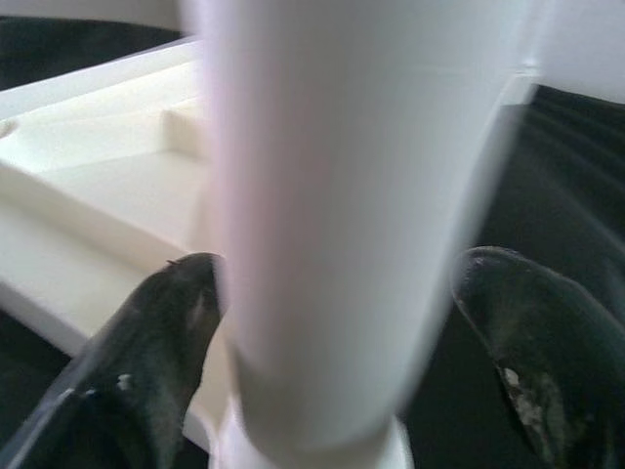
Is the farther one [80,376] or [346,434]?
[346,434]

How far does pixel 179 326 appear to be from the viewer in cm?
7.0

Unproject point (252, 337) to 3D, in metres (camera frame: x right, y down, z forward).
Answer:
(-0.011, 0.019, 0.071)

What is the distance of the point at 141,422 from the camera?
61mm

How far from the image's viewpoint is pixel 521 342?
7.2cm

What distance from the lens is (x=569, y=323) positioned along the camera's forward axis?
0.064m

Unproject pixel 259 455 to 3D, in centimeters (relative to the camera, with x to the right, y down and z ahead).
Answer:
(-1.1, 4.5, 7.9)

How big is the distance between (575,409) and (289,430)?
0.048 metres

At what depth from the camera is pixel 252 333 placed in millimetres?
71

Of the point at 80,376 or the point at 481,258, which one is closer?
the point at 80,376

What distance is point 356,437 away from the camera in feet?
0.253

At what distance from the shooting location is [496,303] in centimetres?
8.0

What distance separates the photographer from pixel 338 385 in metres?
0.071

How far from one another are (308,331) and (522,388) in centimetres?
4.0

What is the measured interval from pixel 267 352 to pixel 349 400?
18 mm

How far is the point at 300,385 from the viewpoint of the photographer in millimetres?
71

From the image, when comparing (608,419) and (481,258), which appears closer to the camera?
(608,419)

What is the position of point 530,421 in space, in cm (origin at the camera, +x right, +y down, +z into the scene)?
(3.8, 3.3, 6.8)

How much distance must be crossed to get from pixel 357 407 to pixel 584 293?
45 mm

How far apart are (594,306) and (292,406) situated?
0.054 meters
